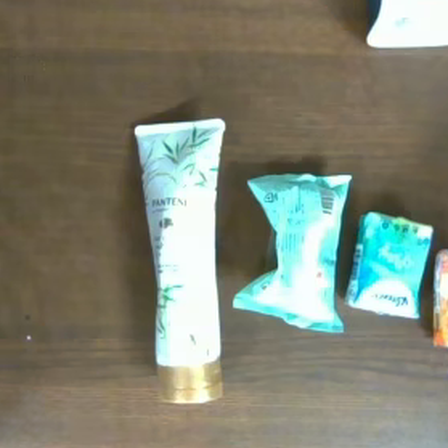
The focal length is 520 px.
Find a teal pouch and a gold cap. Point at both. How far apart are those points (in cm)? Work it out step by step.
Teal pouch: pixel (289, 294), depth: about 38.3 cm
Gold cap: pixel (190, 382), depth: about 37.7 cm
Gap across the image: about 9.6 cm
Depth gap = 38.3 - 37.7 = 0.6 cm
Straight-line distance = sqrt(gap across the image^2 + depth gap^2) = sqrt(9.6^2 + 0.6^2) = 9.6 cm
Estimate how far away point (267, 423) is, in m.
0.417
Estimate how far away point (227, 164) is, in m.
0.443
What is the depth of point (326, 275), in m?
0.389
